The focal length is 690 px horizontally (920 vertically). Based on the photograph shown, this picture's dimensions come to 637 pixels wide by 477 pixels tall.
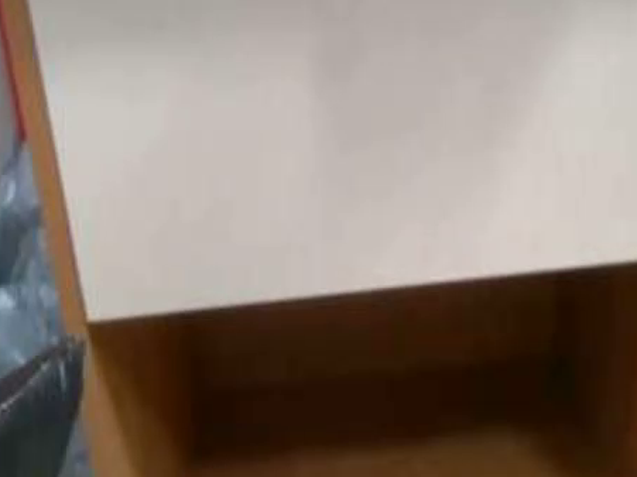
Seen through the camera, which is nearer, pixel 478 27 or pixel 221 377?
pixel 478 27

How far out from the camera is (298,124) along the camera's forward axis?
33.5 cm

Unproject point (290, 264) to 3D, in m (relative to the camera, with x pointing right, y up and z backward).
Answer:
(-0.015, -0.011, -0.358)

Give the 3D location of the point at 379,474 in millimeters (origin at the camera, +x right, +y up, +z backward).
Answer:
(53, -154, -589)

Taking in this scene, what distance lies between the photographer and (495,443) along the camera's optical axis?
1.992 feet

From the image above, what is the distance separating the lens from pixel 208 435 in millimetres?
647

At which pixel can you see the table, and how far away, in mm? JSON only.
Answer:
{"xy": [418, 188], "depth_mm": 349}

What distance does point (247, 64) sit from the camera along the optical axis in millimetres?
326

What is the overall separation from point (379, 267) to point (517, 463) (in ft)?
0.971

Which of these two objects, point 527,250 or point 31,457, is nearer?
point 31,457

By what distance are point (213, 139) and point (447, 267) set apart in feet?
0.424

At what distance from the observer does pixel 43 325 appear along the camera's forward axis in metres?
0.680

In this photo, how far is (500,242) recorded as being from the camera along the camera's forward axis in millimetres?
361

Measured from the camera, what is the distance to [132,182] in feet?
1.114

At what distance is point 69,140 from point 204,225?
2.75 inches

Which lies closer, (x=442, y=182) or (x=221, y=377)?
(x=442, y=182)

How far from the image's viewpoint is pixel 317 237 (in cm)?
35.4

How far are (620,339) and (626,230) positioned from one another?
21.0 cm
